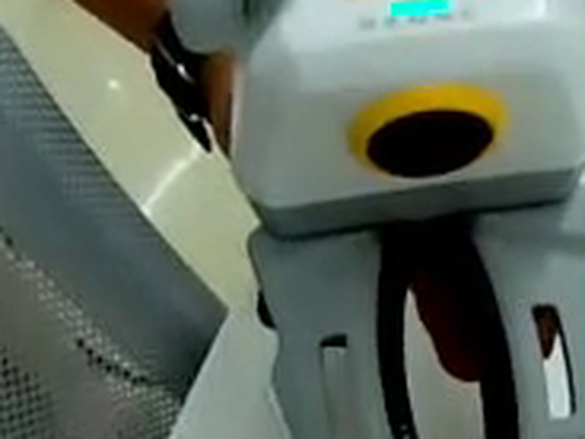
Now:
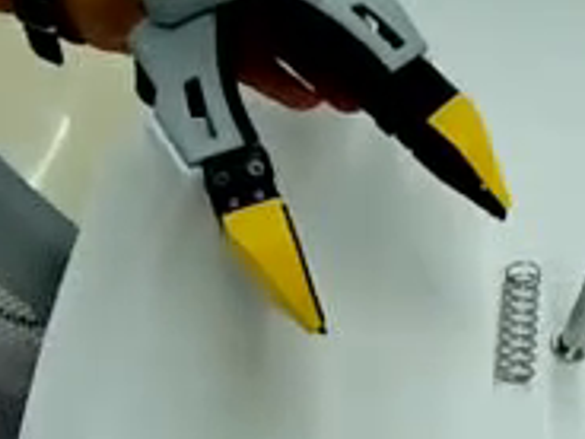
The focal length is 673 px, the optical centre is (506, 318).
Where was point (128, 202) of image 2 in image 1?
hidden
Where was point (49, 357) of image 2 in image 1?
out of view
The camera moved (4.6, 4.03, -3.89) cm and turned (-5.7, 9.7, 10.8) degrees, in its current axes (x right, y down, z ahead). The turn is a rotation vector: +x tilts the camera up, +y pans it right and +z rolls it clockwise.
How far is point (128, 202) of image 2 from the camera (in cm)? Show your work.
Match in image 1: hidden, so can't triangulate
Estimated depth ≈ 29.1 cm
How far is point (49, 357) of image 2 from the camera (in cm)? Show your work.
Match in image 1: out of view, so can't triangulate
Estimated depth ≈ 24.7 cm
